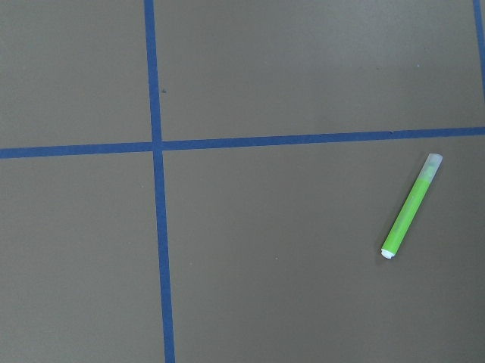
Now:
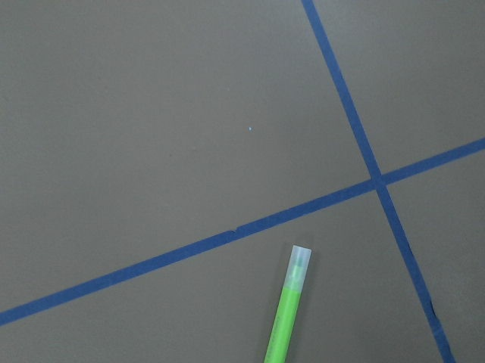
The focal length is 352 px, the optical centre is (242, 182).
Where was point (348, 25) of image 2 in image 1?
out of view
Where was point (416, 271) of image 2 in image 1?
out of view
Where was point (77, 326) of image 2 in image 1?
[294, 171]
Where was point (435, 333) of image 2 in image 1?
out of view
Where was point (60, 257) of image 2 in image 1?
[295, 126]
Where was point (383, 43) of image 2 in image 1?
out of view
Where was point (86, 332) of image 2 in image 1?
[298, 176]
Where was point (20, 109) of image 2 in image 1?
[295, 29]
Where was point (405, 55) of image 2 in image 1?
out of view
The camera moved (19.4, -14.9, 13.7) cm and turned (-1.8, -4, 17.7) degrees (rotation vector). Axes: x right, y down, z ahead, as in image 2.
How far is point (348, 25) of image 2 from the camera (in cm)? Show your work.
In image 1: out of view, so can't triangulate
Depth ≈ 27.8 cm
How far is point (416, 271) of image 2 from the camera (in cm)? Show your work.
In image 1: out of view, so can't triangulate
Depth ≈ 26.9 cm
